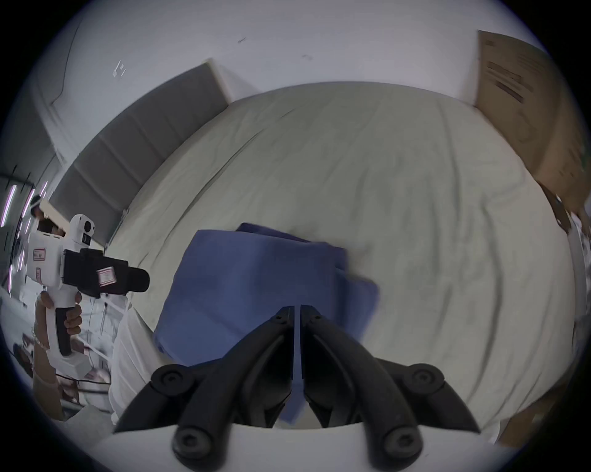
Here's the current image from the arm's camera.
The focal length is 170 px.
Operator: I need to know which of pixel (386, 255) and pixel (292, 130) is farther from the camera.
Robot: Pixel (292, 130)
Operator: How far does pixel (223, 322) lie from the point of view of this shot in cm? Round it. Say it as you would aloud.
Robot: Eighteen centimetres
Operator: How far away does pixel (235, 337) sit from the point where this was shot in cm? Round it. Say it as you would aloud.
Robot: Seventeen centimetres
